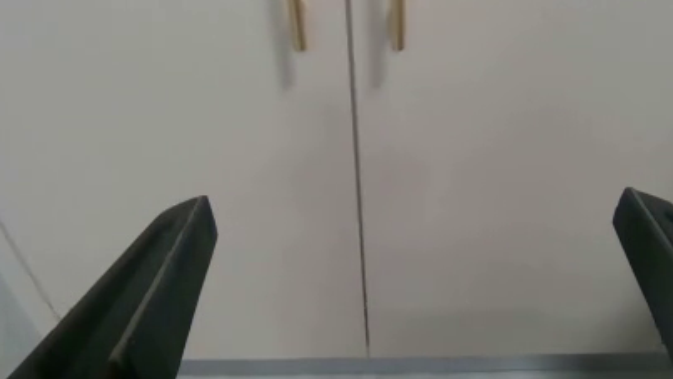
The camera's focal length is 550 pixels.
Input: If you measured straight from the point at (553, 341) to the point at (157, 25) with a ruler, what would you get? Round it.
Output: 0.56 metres.
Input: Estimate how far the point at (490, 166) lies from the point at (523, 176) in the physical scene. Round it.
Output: 0.04 metres.
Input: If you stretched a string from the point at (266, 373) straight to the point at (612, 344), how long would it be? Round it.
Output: 0.48 metres.
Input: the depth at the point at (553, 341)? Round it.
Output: 0.66 metres.
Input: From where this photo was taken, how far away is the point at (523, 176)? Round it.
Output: 0.51 metres.
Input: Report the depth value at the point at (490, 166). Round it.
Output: 0.51 metres.
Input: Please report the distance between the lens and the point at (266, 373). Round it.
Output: 0.78 metres.
